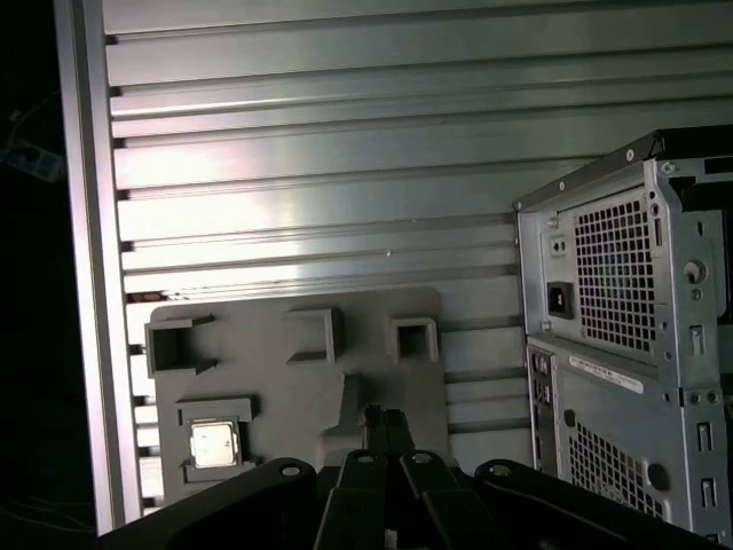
[request] Estimate depth: the cpu at (213, 444). Report lengths in mm. Roughly is fine.
[reply] 329 mm
[request] Estimate depth: the grey holder plate at (265, 377). Report lengths in mm. Roughly is fine.
[reply] 342 mm
[request] Estimate depth: pixel (558, 156). Report lengths in mm. Roughly is fine.
[reply] 344 mm
